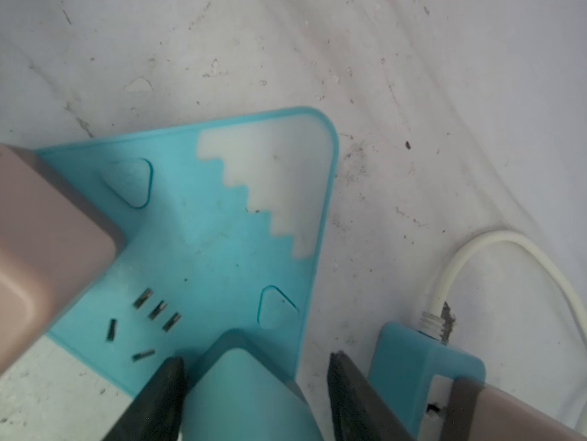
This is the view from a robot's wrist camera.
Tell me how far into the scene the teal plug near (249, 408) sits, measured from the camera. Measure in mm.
Close to 70 millimeters.
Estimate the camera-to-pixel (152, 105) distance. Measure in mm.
Approximately 118 millimeters.
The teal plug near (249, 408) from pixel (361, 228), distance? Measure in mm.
Best guess: 122 millimeters.
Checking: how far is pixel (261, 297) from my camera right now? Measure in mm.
Pixel (261, 297) sits about 100 millimeters away.
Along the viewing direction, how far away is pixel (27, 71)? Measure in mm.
Maybe 96 millimeters.
